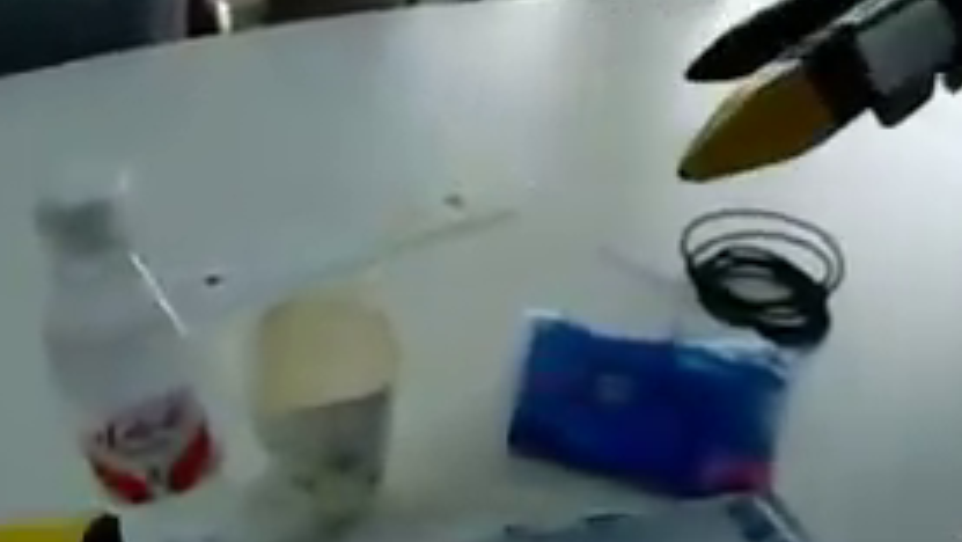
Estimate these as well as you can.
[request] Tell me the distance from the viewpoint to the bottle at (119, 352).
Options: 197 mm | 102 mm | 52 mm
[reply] 197 mm
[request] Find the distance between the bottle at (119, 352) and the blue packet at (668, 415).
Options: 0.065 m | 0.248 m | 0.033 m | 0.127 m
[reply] 0.248 m
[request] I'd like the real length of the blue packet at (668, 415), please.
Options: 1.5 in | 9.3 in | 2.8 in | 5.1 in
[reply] 5.1 in
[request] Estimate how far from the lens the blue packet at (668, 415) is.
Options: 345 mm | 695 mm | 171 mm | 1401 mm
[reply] 345 mm
